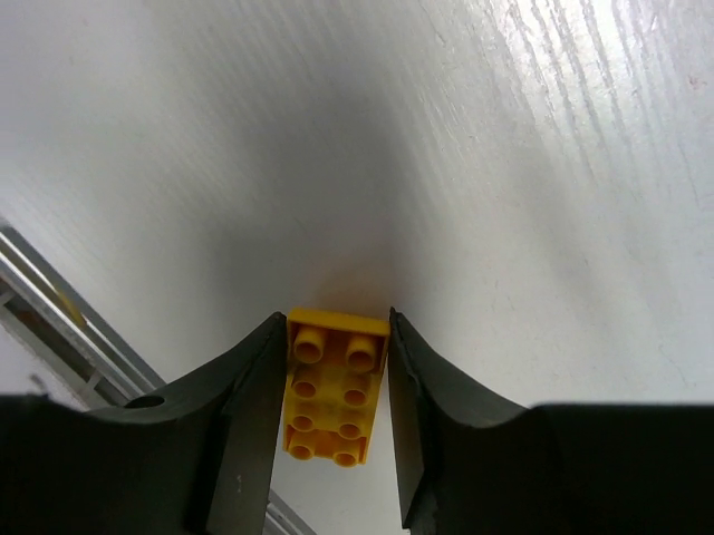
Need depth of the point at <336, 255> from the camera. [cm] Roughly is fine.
Roughly 14 cm from the viewpoint.
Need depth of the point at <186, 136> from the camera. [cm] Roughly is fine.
Roughly 13 cm from the viewpoint.
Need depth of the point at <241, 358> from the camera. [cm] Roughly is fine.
Roughly 10 cm from the viewpoint.
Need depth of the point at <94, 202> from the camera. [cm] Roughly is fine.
Roughly 14 cm from the viewpoint.
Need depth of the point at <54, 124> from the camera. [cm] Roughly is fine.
Roughly 13 cm from the viewpoint.
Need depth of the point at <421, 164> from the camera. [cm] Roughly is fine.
Roughly 12 cm from the viewpoint.
